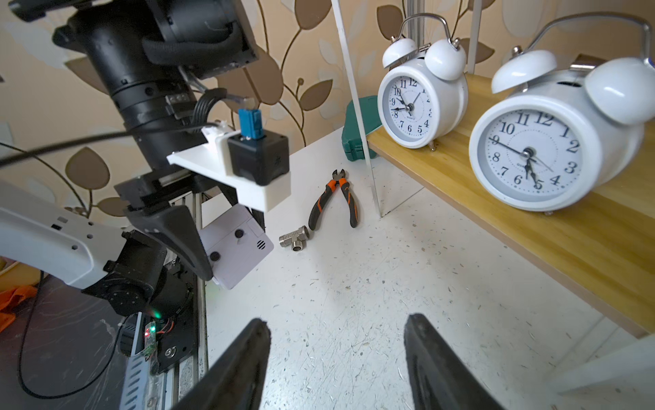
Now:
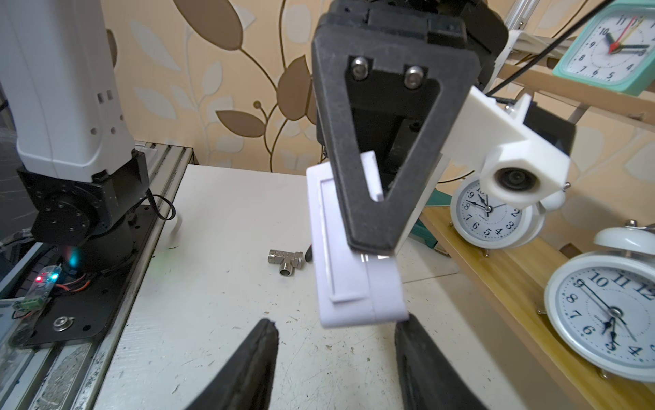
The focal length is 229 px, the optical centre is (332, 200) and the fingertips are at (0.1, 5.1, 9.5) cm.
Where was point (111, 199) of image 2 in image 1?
[130, 273]
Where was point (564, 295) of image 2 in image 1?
[490, 157]
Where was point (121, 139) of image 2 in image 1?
[104, 235]
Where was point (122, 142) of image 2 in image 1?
[107, 236]
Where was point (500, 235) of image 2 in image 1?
[429, 126]
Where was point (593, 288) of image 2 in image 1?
[506, 139]
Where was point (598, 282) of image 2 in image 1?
[508, 130]
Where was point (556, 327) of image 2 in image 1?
[490, 191]
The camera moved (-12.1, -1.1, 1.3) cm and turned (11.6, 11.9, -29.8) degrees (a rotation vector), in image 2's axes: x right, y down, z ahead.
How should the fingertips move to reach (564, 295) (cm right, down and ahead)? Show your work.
In image 1: (490, 157)
Lens distortion: small
With the camera's turn undone = (490, 157) rotated by (-11.6, -11.9, 29.8) degrees = (420, 269)
Disparity in x = 420 − 564 = -144 px
Pixels from centre = 420 − 332 = 88 px
Depth = (focal length × move right − pixels from centre × move ahead) / disparity = (229 × (-12.1) − 88 × 1.3) / (-144) = (-2770.9 − 114.4) / (-144) = -2885.3 / (-144) = 20.0 cm
Right of the camera ≈ 20.2 cm
Down from the camera ≈ 7.7 cm
From the fingertips = (right, down, depth) − fingertips = (20.2, 7.7, 20.0) − (0.1, 5.1, 9.5) = (20.1, 2.6, 10.5) cm
Would the fingertips close on that exact spot? no
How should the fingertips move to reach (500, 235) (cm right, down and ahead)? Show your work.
In image 1: (429, 126)
Lens distortion: small
With the camera's turn undone = (429, 126) rotated by (-11.6, -11.9, 29.8) degrees = (387, 217)
Disparity in x = 387 − 500 = -113 px
Pixels from centre = 387 − 332 = 55 px
Depth = (focal length × move right − pixels from centre × move ahead) / disparity = (229 × (-12.1) − 55 × 1.3) / (-113) = (-2770.9 − 71.5) / (-113) = -2842.4 / (-113) = 25.2 cm
Right of the camera ≈ 18.4 cm
Down from the camera ≈ 3.5 cm
From the fingertips = (right, down, depth) − fingertips = (18.4, 3.5, 25.2) − (0.1, 5.1, 9.5) = (18.3, -1.6, 15.7) cm
Would the fingertips close on that exact spot? no
